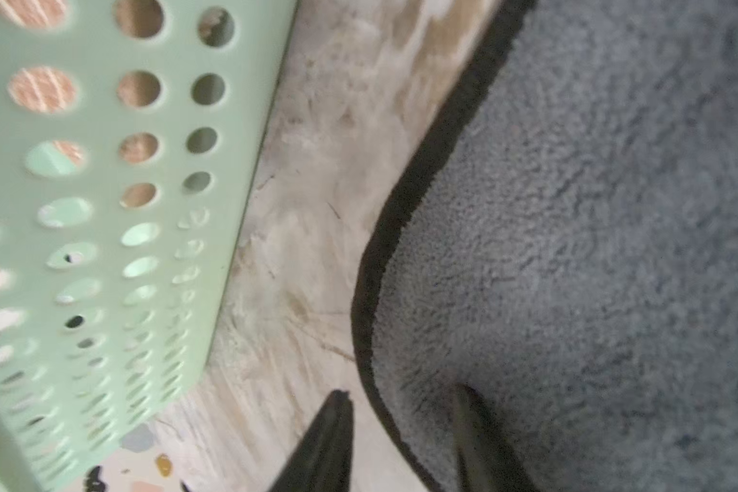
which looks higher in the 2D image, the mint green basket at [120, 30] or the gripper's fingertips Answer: the mint green basket at [120, 30]
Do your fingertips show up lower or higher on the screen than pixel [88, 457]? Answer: higher
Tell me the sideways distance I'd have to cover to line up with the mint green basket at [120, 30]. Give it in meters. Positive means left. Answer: +0.05
